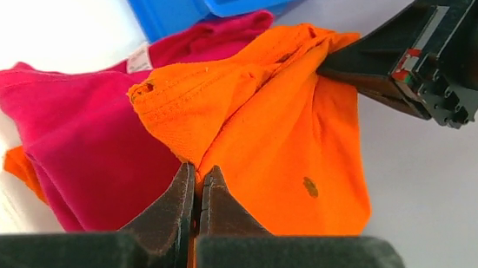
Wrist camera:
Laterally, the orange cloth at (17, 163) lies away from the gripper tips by 11.6 centimeters to the left.
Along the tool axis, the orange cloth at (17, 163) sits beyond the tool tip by 3.5 centimeters.
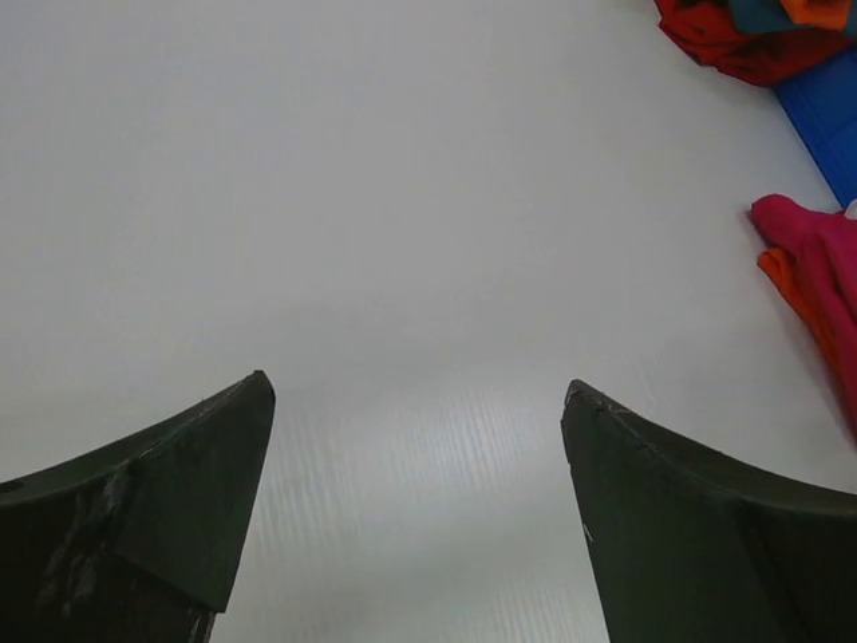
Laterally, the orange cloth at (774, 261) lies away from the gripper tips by 29.0 centimeters to the right.
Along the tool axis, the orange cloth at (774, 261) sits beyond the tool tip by 23.5 centimeters.
